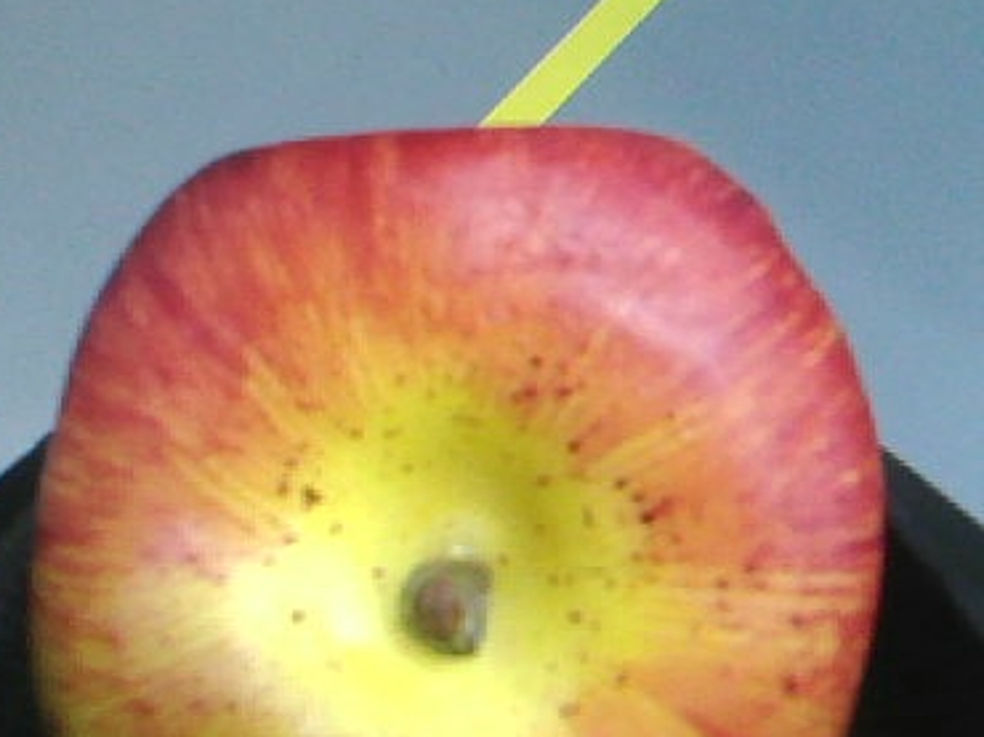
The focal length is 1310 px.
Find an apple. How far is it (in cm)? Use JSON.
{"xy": [458, 565], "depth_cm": 9.3}
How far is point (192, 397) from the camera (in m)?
0.100
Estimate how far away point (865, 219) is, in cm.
129.7
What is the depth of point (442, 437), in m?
0.099
